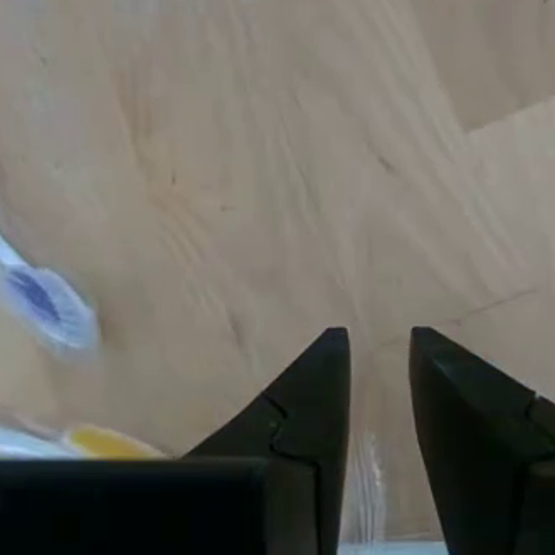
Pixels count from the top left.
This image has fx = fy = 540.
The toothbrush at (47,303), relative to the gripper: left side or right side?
For the toothbrush at (47,303), it's left.
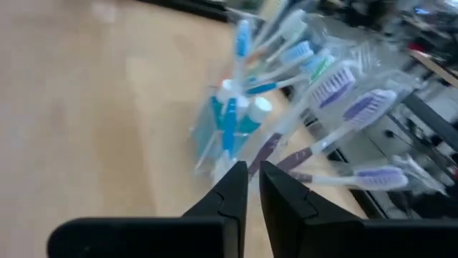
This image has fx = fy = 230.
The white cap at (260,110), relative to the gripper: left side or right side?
For the white cap at (260,110), it's right.
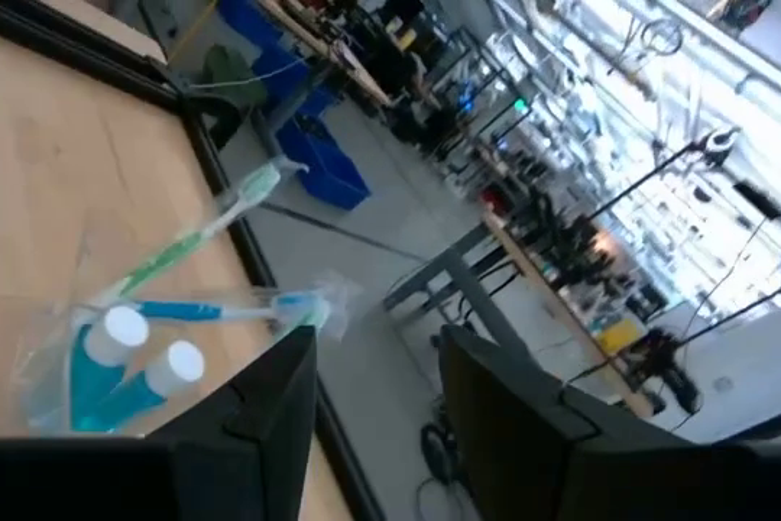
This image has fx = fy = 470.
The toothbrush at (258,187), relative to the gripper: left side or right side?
For the toothbrush at (258,187), it's left.
